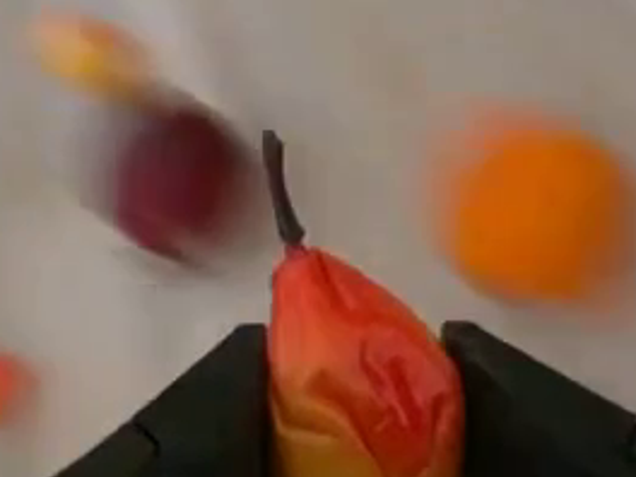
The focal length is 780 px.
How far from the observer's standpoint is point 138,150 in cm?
22.8

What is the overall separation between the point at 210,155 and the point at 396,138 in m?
0.05

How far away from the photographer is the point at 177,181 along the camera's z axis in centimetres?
22.2

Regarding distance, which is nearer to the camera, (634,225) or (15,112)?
(634,225)

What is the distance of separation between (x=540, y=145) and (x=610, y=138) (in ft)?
0.09

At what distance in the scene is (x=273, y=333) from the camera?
9.8 centimetres

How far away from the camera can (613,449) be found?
0.07 metres

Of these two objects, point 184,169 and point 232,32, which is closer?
point 184,169

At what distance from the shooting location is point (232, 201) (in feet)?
0.76

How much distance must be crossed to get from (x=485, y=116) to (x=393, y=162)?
0.03m

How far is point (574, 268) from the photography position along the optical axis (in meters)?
0.16

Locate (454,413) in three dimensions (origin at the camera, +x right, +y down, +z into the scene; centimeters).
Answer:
(1.6, 2.0, 9.1)

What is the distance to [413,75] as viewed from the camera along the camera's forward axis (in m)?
0.22

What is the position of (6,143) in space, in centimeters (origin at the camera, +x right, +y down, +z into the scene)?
(-14.8, -4.5, 35.7)

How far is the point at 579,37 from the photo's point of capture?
0.626 ft

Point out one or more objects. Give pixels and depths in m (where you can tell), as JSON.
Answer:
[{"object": "small red-orange fruit", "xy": [360, 393], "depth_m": 0.089}, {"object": "stem", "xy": [280, 186]}]

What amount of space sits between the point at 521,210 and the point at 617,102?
0.04m

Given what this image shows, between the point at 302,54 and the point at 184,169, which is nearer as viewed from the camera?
the point at 184,169
